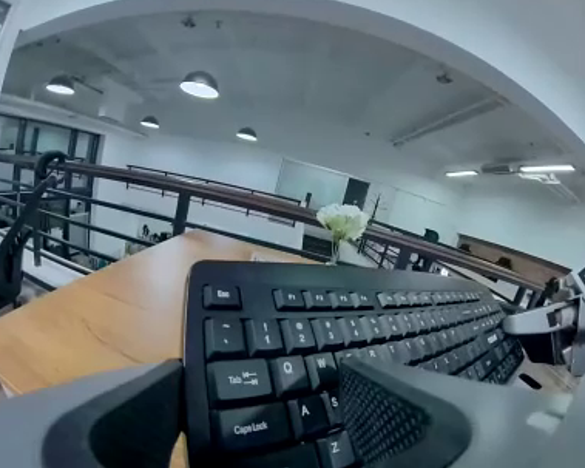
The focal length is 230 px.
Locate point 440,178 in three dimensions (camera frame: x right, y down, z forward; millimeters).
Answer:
(4242, -1617, 6119)

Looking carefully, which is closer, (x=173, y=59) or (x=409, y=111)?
(x=173, y=59)

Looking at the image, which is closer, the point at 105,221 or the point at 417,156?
the point at 105,221

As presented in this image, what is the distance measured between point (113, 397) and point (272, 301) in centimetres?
7.6

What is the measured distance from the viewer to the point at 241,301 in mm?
103

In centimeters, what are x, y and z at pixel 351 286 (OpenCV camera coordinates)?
(3.5, 3.1, 13.5)

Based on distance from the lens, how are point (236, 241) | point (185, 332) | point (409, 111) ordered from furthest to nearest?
point (409, 111)
point (236, 241)
point (185, 332)

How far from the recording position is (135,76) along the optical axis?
3.946m

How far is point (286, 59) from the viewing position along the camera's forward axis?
3.458 m

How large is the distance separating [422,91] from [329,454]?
4.701 metres

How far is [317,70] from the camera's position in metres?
3.623

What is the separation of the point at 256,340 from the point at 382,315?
7.8 centimetres

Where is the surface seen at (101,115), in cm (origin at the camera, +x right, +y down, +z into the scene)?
(-384.3, -253.1, 362.2)

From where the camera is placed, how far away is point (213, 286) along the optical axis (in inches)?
4.06

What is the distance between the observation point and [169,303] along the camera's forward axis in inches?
18.05

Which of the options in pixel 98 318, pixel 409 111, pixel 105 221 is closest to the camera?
pixel 98 318

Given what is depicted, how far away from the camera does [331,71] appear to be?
3.591 m

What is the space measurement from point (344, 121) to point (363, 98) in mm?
1211

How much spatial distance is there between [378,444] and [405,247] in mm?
1319

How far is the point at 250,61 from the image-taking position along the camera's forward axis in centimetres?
359.5

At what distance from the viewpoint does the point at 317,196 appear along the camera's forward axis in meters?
6.632

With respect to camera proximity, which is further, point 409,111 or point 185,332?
point 409,111

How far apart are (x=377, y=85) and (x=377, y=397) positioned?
470.7 cm
